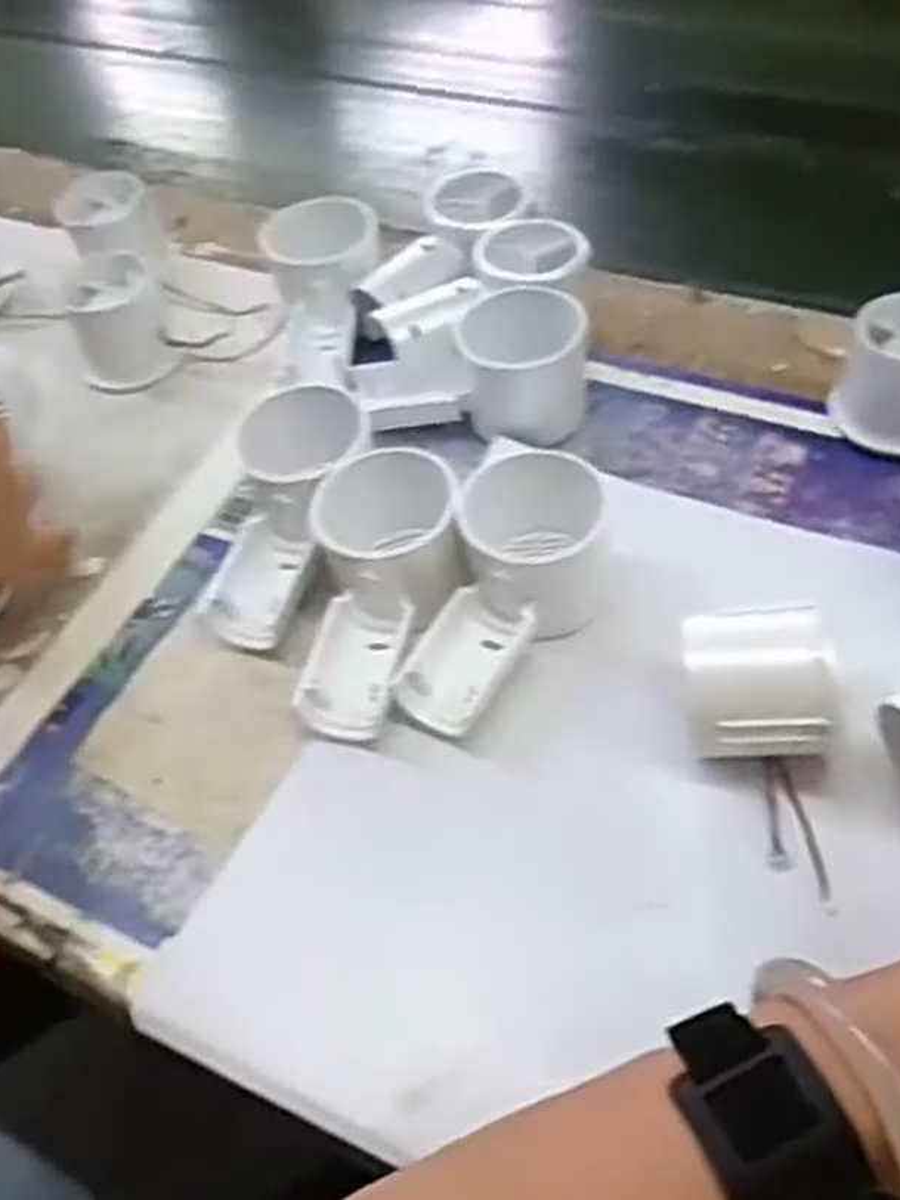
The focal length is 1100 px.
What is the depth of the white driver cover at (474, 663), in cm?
42.9
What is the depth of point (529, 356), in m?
0.486
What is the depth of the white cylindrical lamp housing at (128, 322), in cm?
58.2
